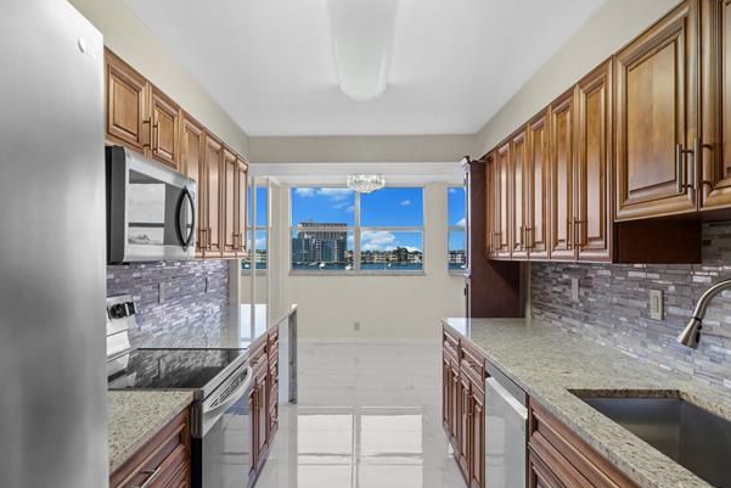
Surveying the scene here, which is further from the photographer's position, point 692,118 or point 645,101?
point 645,101

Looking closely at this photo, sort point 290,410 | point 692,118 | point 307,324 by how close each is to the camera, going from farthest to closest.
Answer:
point 307,324 > point 290,410 > point 692,118

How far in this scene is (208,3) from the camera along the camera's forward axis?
86.5 inches

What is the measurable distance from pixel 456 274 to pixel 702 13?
598cm

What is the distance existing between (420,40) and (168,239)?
5.56ft

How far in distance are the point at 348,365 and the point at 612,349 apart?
380cm

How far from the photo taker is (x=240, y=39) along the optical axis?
259 cm

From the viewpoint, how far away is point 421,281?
7250 mm

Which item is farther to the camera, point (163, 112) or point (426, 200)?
point (426, 200)

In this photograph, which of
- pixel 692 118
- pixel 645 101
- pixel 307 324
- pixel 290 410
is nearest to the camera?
pixel 692 118

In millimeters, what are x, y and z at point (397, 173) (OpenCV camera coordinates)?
(336, -758, 5107)

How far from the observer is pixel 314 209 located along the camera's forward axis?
7.44 metres

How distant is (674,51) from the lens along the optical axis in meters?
1.52

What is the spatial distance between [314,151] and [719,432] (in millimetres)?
3912

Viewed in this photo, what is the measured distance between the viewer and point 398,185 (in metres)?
7.32

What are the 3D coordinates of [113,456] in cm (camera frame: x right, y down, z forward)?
(-60, 51, 112)

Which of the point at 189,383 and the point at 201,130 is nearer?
the point at 189,383

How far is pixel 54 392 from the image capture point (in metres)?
0.69

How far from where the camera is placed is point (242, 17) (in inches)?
92.0

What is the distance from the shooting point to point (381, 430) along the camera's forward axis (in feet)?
12.1

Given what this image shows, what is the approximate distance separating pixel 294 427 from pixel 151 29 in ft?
9.53

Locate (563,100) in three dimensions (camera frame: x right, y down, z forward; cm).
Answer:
(98, -71, 237)

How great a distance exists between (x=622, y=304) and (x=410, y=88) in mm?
1978
